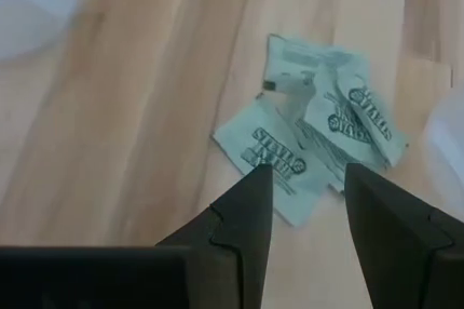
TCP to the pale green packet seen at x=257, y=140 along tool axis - 6.6 cm
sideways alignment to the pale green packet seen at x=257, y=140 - 2.1 cm left
